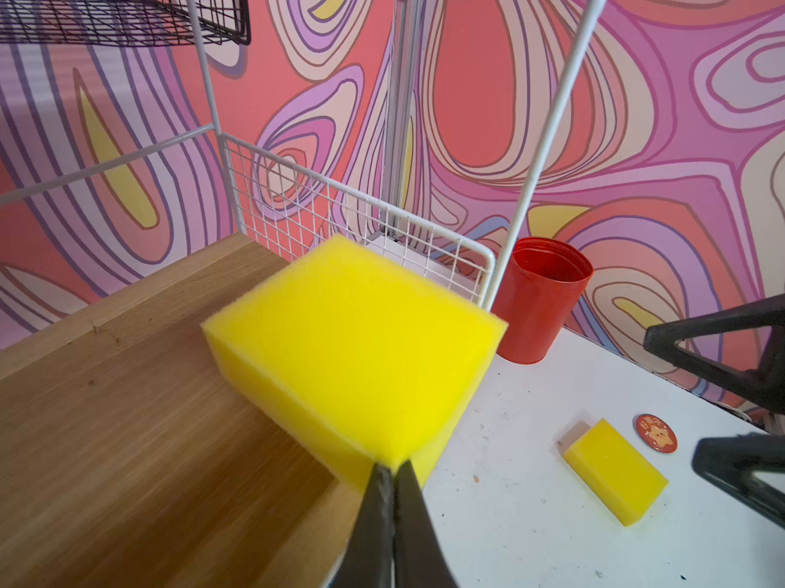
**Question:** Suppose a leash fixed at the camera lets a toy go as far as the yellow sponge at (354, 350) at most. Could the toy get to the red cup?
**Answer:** no

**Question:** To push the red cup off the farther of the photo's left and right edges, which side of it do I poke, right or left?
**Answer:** right

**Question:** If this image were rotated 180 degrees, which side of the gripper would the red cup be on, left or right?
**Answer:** left

